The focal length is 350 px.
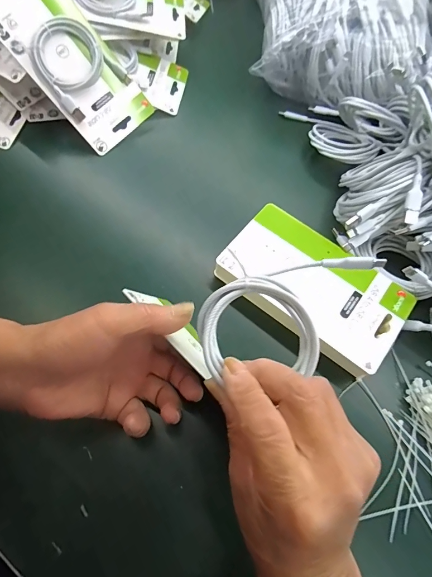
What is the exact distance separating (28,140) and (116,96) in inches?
5.23

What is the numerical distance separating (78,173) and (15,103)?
13.9 centimetres

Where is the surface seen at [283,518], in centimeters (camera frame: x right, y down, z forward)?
(3.1, 11.0, 17.1)

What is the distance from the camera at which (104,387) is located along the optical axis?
0.26 meters

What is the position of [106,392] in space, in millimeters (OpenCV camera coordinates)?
(-86, 80, 263)

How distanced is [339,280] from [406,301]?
67 millimetres

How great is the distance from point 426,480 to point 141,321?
0.930ft

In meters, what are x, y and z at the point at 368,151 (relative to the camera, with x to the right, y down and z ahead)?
(0.181, -0.165, 0.437)

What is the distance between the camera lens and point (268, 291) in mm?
237

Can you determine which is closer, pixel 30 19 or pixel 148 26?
pixel 30 19

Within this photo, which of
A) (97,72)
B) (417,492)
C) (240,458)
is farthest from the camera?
(97,72)

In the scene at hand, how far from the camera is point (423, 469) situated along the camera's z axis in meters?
0.32

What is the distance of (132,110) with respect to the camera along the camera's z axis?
44.5 cm

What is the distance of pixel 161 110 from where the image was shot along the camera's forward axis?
0.47 meters

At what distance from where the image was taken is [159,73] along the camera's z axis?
1.597ft

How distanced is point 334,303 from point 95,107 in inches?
14.51

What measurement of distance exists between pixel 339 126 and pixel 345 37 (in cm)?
9.7

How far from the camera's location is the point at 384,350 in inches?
13.22

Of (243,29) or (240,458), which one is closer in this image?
(240,458)

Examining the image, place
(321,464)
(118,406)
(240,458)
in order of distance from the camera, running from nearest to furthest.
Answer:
(321,464) → (240,458) → (118,406)

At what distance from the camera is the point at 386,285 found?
36.3 centimetres

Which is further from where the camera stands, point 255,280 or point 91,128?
point 91,128

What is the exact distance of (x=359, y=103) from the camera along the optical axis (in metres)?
0.41
